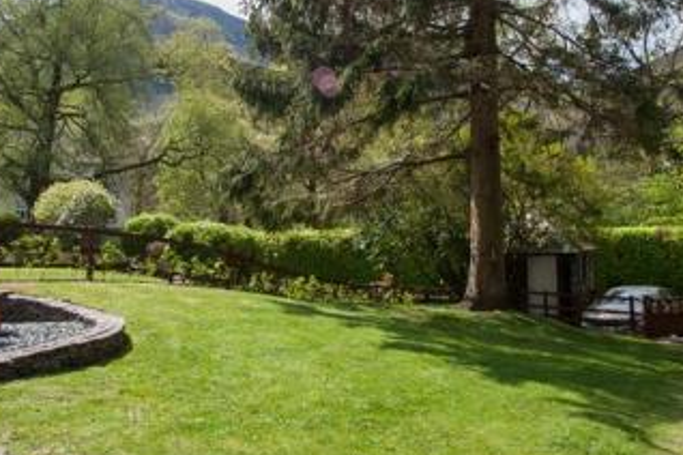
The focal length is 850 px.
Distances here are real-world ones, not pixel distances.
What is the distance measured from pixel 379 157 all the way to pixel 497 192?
576 centimetres

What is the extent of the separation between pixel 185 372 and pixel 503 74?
808 cm

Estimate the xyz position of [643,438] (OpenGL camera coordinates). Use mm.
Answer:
(2805, -1961, -7731)

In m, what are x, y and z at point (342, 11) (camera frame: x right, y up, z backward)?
(0.04, 3.78, -14.67)

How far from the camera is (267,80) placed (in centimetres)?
1556

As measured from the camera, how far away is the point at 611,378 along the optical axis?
34.5 ft

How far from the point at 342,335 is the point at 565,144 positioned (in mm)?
8243

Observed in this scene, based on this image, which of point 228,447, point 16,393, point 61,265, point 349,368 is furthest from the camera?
point 61,265

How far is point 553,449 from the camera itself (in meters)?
6.95

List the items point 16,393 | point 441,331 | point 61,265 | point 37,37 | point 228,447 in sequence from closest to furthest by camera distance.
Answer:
point 228,447 → point 16,393 → point 441,331 → point 61,265 → point 37,37

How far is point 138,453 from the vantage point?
609 cm

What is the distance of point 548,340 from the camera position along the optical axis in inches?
532

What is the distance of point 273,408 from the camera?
7436 mm

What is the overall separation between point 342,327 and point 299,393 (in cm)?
431

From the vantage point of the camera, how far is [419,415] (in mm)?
7661

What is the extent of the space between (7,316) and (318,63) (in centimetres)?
625

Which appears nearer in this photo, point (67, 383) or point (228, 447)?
point (228, 447)

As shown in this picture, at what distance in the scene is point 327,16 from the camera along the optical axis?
1467 centimetres

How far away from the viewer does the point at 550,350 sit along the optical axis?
12338mm

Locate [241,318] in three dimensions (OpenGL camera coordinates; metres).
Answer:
(-1.37, -1.26, -11.99)

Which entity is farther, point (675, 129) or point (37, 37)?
point (37, 37)

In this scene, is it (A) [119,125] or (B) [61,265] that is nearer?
(B) [61,265]

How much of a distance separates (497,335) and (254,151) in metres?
6.00
